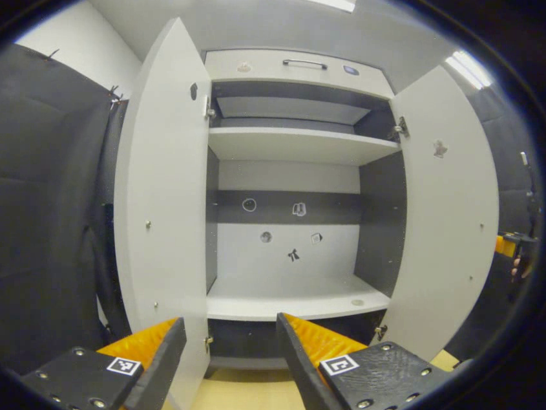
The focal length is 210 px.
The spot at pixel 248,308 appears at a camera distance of 17.8 inches.
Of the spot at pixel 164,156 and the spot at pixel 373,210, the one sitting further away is the spot at pixel 373,210.
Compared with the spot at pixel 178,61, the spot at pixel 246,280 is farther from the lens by 17.8 inches.
